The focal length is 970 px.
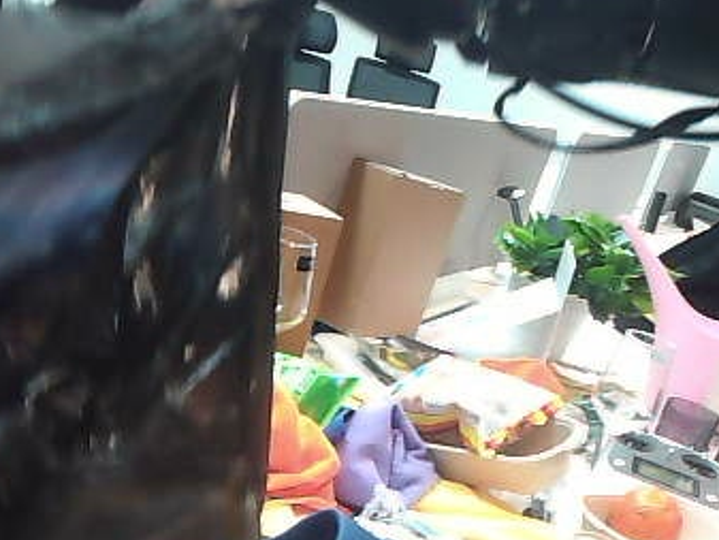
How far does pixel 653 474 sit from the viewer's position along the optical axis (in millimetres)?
1168

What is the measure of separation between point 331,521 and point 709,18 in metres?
0.53

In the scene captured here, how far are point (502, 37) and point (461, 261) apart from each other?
1580 mm

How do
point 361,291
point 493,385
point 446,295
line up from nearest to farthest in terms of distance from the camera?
1. point 493,385
2. point 361,291
3. point 446,295

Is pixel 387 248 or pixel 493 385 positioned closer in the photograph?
pixel 493 385

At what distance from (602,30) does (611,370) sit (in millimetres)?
1224

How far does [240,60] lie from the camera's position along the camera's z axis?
0.35 meters

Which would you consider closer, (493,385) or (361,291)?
(493,385)

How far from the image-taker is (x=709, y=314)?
1.87 meters

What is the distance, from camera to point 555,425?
3.278 ft

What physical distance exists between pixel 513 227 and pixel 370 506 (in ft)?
2.51

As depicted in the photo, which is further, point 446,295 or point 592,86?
point 446,295

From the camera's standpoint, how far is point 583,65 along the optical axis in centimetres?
37.0

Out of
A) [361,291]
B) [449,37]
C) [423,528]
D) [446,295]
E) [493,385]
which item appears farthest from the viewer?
[446,295]

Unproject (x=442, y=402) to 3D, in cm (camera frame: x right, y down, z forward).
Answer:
(8.6, 13.7, 99.5)

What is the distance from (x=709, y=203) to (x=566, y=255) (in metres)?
3.21

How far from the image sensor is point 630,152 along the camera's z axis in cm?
304.0

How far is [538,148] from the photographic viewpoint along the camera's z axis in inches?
84.40

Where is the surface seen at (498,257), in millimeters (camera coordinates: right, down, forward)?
(312, -29, 2176)

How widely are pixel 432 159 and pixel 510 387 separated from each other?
2.219 ft

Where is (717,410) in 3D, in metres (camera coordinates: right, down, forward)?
(0.505, 0.197, 1.333)

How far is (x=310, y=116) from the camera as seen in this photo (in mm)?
1224

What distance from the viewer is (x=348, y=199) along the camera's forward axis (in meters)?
1.37
